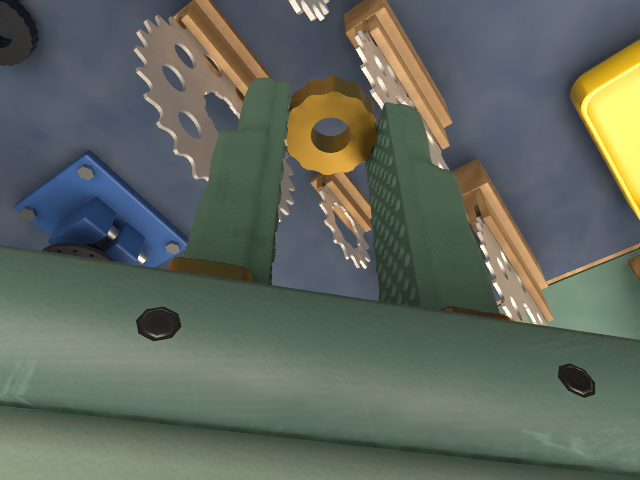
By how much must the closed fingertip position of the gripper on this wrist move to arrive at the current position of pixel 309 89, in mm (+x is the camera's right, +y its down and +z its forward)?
(-6, -7, -10)

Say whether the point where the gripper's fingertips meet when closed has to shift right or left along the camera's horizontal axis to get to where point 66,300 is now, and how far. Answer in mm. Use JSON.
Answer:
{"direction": "left", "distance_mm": 31}

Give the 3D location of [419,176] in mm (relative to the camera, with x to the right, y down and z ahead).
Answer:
(22, -14, 117)

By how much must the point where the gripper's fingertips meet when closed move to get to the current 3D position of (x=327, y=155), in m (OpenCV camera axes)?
(-0.001, 0.009, -0.002)

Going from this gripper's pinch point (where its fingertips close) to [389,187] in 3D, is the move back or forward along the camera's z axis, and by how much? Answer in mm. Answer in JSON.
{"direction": "back", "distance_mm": 25}

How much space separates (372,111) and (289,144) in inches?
0.93

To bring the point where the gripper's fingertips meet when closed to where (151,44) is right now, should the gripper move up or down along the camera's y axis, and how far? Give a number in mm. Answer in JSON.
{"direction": "up", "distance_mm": 57}

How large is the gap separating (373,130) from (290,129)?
0.072 ft

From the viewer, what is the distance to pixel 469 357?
0.215 ft

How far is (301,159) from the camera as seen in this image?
0.149 metres

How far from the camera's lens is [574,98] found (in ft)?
1.068

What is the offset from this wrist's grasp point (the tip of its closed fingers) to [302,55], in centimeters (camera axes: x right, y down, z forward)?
(-1.3, -7.8, 17.3)

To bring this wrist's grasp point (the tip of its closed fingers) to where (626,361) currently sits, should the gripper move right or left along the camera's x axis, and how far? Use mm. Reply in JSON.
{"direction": "right", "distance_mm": 37}

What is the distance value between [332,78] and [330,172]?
0.025 meters

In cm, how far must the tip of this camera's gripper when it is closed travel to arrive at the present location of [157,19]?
15.9

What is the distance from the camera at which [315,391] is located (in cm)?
5.8

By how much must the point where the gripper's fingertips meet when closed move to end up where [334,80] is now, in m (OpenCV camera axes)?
(0.001, -0.009, -0.009)

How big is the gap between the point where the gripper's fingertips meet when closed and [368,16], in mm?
156

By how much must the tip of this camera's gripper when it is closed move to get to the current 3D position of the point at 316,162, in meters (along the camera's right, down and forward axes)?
(-0.004, 0.011, 0.000)

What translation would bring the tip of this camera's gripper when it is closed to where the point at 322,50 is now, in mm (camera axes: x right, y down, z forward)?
(-1, -80, 171)
